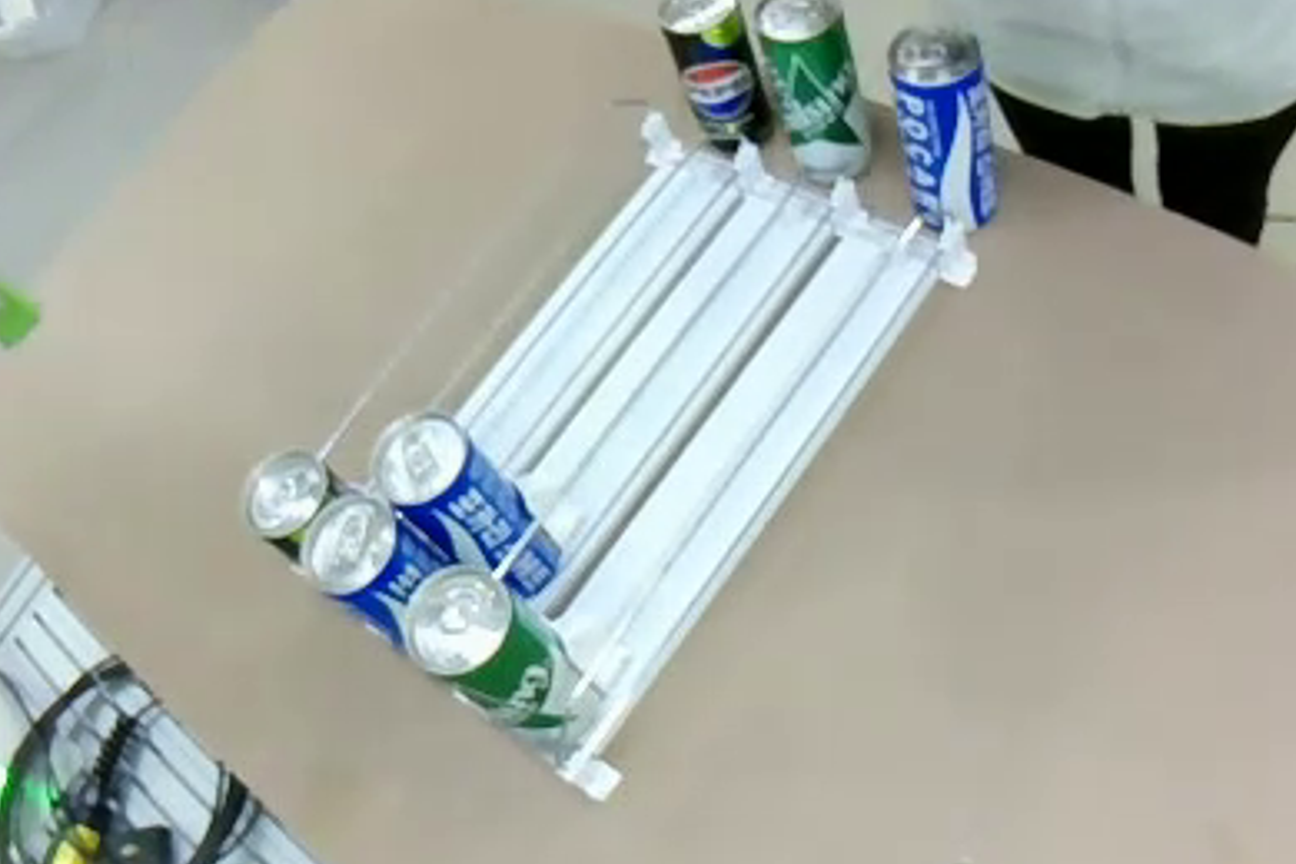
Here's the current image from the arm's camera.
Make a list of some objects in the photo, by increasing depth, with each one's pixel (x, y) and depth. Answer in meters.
- green soda can: [463, 626]; 0.529 m
- blue soda can: [360, 553]; 0.564 m
- blue soda can: [423, 463]; 0.575 m
- blue soda can: [938, 74]; 0.600 m
- white can rack: [672, 390]; 0.714 m

